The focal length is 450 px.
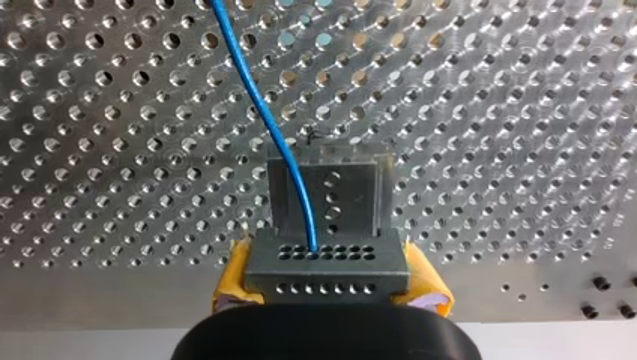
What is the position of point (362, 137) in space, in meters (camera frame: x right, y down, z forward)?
(0.026, -0.034, 0.273)

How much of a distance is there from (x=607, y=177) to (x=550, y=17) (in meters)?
0.117

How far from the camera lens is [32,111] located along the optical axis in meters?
0.258

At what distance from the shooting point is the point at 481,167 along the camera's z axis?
288 mm

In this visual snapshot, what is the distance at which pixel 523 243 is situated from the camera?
0.321 meters

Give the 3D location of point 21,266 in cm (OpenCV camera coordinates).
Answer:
(-20.9, 5.2, 31.8)

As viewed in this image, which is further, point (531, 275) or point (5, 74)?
point (531, 275)

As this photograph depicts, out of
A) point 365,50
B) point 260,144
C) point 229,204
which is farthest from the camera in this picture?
point 229,204

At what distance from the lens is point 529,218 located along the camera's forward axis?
1.018 ft

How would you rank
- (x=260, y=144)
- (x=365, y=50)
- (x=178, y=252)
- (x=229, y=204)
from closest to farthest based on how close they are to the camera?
(x=365, y=50)
(x=260, y=144)
(x=229, y=204)
(x=178, y=252)

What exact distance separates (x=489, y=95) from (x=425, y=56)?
0.045m

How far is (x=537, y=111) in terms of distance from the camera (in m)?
0.267

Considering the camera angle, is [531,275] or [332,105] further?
[531,275]

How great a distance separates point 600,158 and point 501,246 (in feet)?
0.277

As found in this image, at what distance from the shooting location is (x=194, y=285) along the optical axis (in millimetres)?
331

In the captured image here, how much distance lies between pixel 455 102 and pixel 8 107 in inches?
10.09

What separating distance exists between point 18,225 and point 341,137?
0.222 m

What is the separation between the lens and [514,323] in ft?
1.205

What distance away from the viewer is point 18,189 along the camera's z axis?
0.944 feet

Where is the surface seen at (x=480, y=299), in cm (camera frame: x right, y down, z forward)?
(12.2, 8.2, 34.7)

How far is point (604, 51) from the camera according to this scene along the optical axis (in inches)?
9.84

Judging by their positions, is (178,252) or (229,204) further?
(178,252)
